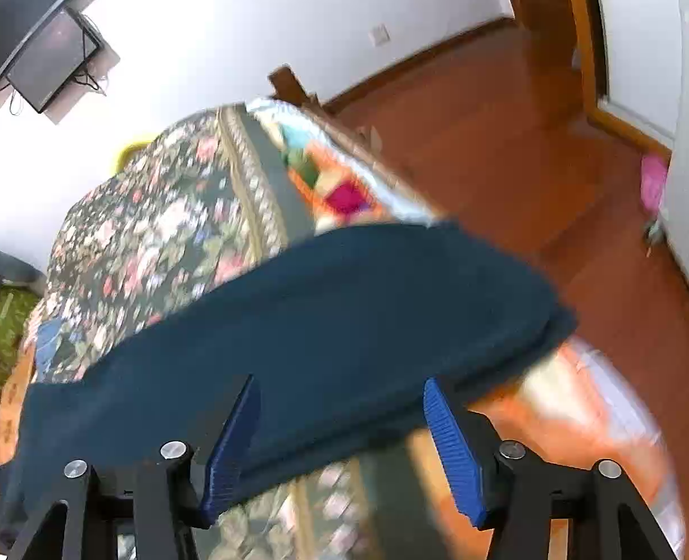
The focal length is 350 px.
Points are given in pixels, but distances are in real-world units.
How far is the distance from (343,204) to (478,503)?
1.036ft

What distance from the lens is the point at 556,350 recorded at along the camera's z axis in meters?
0.197

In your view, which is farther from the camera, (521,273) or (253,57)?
(253,57)

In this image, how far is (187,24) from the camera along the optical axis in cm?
105.6

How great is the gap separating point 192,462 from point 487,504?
67 millimetres

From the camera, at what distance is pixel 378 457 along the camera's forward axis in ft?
0.587

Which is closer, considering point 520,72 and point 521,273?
point 521,273

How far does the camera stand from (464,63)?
140.2 cm

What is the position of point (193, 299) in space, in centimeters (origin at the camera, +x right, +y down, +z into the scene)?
(-13.7, 1.7, 29.8)

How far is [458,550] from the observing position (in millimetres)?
139

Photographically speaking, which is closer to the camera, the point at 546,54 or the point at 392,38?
the point at 546,54

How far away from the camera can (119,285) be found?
39.5cm

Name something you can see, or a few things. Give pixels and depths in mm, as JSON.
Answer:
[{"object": "wooden floor", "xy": [548, 159], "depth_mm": 896}]

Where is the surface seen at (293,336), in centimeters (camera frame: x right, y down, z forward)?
(-3.5, 3.8, 23.6)

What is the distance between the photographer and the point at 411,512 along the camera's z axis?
0.157 meters

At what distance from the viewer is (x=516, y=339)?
0.645ft

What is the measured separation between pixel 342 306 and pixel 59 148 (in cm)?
166.4

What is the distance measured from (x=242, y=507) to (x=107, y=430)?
0.548ft
